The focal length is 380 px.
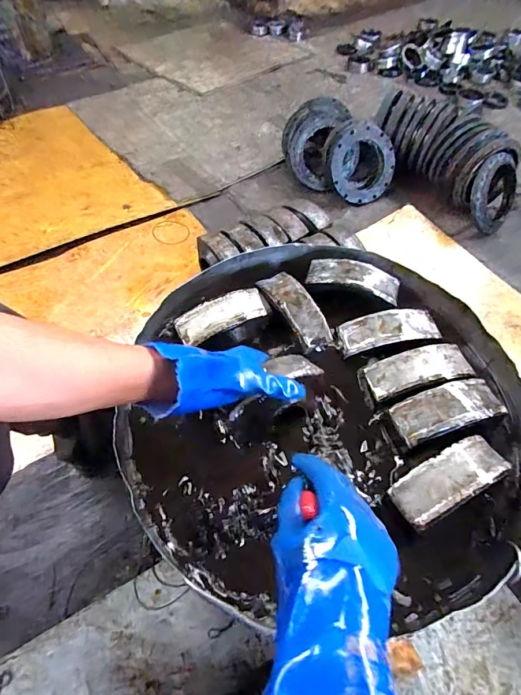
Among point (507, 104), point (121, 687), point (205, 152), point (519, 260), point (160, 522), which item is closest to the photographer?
point (160, 522)

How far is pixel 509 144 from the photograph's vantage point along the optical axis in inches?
47.99

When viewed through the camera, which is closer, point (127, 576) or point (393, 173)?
point (127, 576)

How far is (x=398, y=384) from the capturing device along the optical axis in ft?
1.864

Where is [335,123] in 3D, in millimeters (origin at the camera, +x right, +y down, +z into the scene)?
(260, -777, 1320)

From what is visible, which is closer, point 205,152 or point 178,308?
point 178,308

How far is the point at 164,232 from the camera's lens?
1.313 meters

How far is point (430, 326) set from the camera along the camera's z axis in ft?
2.054

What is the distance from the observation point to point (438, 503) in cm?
47.0

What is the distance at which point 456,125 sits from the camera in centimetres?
129.6

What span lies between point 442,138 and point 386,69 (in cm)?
90.2

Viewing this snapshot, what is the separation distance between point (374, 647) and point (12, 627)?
29.40 inches

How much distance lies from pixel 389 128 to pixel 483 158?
1.136ft

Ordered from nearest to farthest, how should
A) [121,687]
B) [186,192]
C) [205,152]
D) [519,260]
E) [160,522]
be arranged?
1. [160,522]
2. [121,687]
3. [519,260]
4. [186,192]
5. [205,152]

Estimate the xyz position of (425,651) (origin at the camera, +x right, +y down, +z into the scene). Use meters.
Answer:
(0.285, 0.525, 0.688)

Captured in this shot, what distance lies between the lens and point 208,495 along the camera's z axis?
1.696 ft

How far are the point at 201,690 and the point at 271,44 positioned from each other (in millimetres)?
2646

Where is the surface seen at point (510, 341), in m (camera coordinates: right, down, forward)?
(0.707, -0.018, 1.111)

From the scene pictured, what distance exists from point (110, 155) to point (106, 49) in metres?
1.032

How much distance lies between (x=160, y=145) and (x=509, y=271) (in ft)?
4.572

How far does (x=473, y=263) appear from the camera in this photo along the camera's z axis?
1.270m

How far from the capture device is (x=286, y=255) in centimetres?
70.7

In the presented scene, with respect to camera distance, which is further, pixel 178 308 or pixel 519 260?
pixel 519 260
